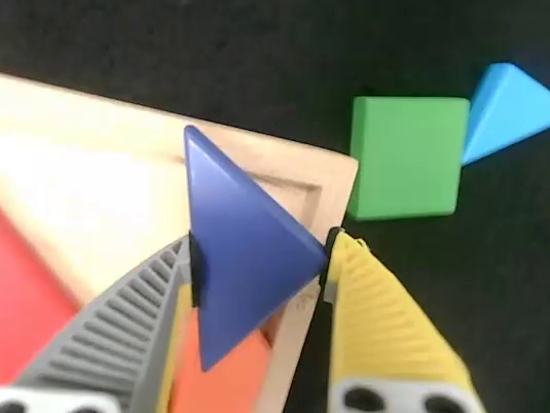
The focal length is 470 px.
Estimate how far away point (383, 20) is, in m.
0.14
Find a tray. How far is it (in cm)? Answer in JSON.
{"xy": [114, 124], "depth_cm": 11.5}
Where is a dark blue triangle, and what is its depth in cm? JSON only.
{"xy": [237, 252], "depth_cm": 11.8}
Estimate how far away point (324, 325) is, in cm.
15.5
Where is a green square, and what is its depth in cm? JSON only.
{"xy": [406, 155], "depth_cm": 14.0}
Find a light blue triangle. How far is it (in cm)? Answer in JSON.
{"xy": [509, 113], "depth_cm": 14.9}
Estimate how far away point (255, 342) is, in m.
0.14
